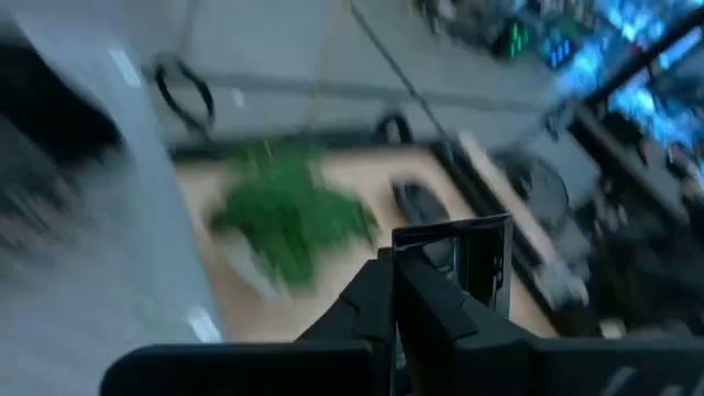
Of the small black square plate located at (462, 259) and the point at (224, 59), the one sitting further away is the point at (224, 59).
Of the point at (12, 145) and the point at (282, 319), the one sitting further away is the point at (282, 319).
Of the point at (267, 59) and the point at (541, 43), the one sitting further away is the point at (541, 43).
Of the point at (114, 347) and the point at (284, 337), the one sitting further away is the point at (284, 337).
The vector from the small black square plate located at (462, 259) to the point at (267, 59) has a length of 2207 millimeters.
